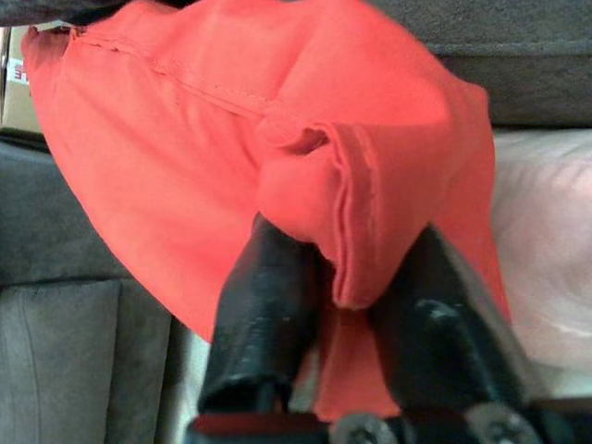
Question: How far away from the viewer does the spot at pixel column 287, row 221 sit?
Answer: Maybe 2.6 inches.

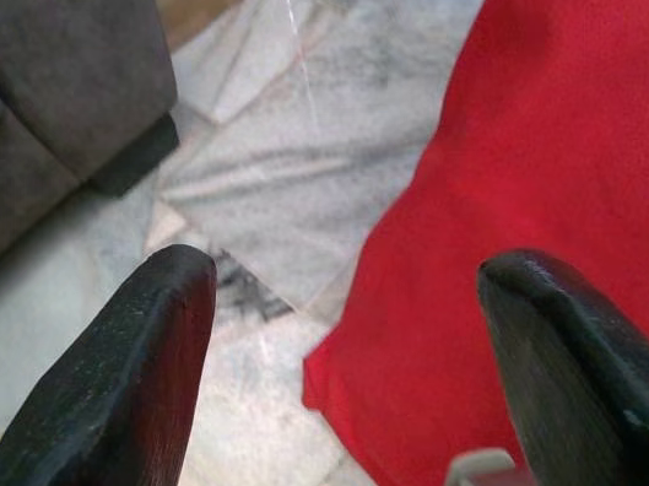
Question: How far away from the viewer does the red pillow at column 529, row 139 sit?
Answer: Maybe 10.4 inches.

